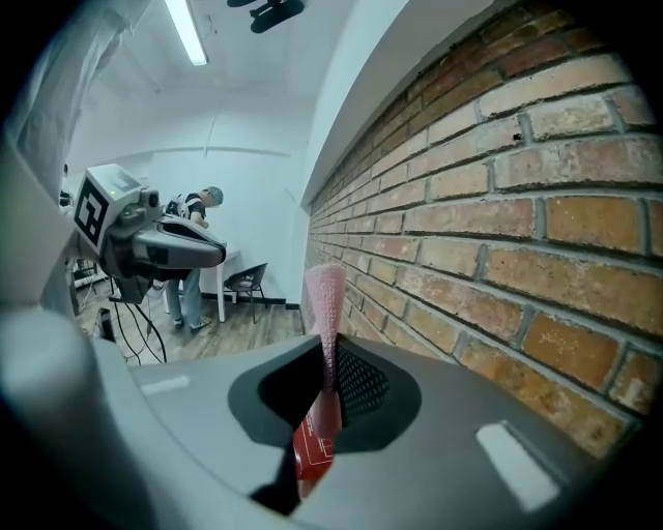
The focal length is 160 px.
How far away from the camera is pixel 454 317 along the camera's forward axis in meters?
0.184

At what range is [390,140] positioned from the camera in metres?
0.364

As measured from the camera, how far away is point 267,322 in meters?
1.687

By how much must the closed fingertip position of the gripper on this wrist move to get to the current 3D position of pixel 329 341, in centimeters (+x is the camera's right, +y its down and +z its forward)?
(0.6, 0.1, -1.1)

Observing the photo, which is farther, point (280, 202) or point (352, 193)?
point (280, 202)

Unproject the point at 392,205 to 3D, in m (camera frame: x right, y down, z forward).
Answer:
(0.148, -0.132, 0.358)

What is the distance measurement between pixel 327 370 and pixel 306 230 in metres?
2.021

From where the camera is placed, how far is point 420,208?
0.889 ft

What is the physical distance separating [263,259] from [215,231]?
77.8 cm

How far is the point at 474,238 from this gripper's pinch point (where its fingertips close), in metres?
0.225

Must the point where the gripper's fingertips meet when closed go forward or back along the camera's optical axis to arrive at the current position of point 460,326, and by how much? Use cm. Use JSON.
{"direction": "forward", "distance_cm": 6.5}

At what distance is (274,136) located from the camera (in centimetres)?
179.0

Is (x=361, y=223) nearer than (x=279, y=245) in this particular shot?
Yes

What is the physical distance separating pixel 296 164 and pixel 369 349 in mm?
2364

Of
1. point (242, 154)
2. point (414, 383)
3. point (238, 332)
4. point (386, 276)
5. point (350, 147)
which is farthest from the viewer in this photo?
point (242, 154)

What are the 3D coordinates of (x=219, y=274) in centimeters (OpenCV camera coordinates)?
(-118.4, 16.5, 142.6)

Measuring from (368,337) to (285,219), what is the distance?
75.80 inches

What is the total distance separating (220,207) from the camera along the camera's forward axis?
1.791 metres

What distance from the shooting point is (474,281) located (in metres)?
0.162

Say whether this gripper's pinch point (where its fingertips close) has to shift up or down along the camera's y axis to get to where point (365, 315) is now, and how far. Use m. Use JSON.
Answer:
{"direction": "down", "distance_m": 0.110}

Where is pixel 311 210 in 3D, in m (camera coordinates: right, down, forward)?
(-0.264, -0.622, 1.937)

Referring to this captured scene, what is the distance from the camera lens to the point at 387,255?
360mm

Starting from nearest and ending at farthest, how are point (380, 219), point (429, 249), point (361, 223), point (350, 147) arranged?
point (429, 249) → point (380, 219) → point (361, 223) → point (350, 147)

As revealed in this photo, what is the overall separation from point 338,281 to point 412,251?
235 millimetres

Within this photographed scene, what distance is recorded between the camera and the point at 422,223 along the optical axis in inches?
10.42

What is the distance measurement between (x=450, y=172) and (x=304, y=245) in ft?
6.366
